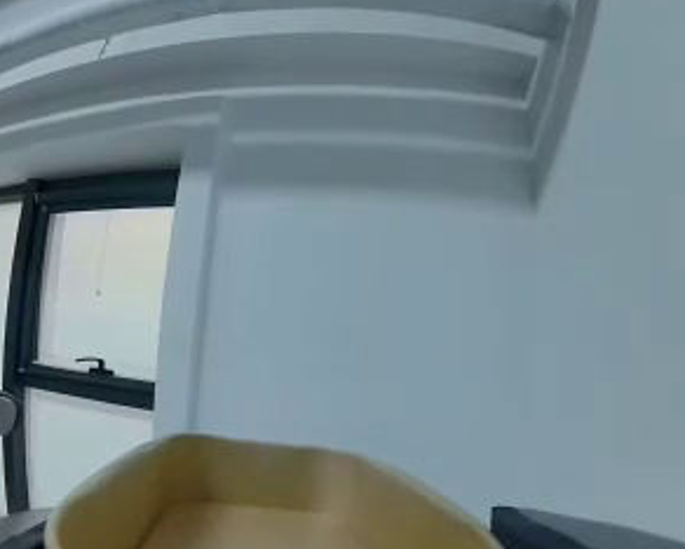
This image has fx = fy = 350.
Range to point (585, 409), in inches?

Approximately 25.4 inches.

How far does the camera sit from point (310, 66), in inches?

Approximately 42.9 inches.

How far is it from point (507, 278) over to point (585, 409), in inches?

Approximately 16.5 inches.

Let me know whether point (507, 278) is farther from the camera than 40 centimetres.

Yep.

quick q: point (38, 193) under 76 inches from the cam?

Yep.

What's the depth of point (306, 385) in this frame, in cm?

Approximately 91.1 centimetres.

